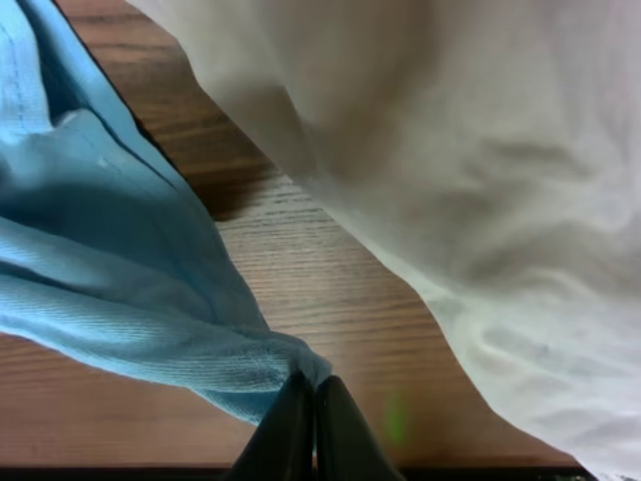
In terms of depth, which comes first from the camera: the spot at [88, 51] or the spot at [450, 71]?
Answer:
The spot at [450, 71]
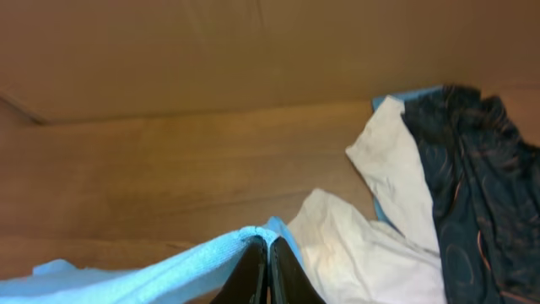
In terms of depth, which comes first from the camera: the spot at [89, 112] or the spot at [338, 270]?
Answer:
The spot at [338, 270]
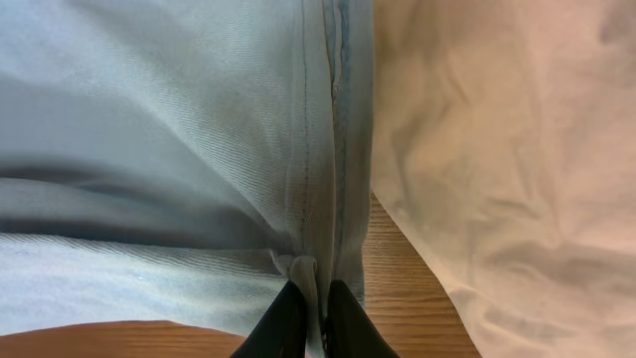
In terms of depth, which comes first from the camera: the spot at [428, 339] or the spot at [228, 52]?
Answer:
The spot at [228, 52]
